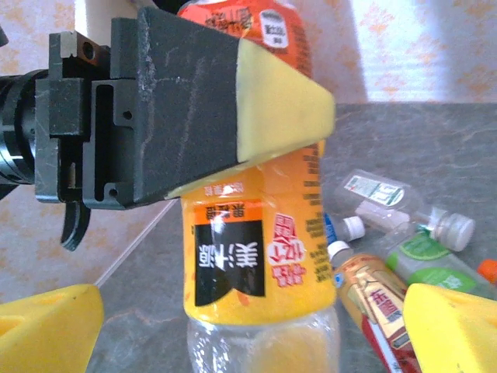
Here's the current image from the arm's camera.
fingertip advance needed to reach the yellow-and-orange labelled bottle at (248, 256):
1.8 centimeters
